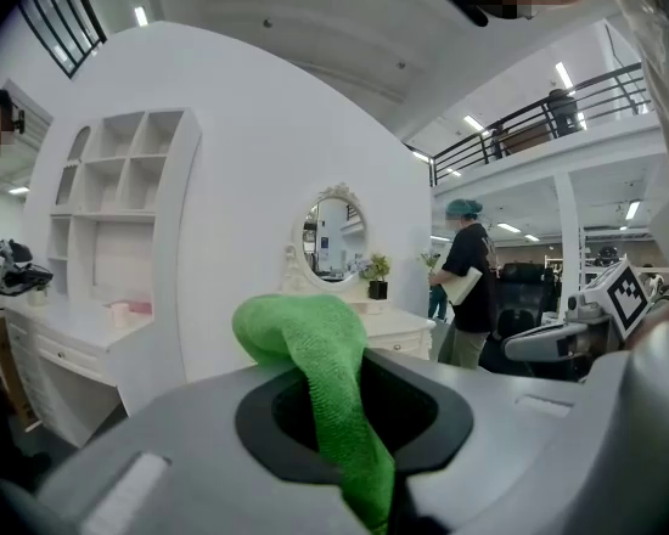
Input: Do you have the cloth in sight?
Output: yes
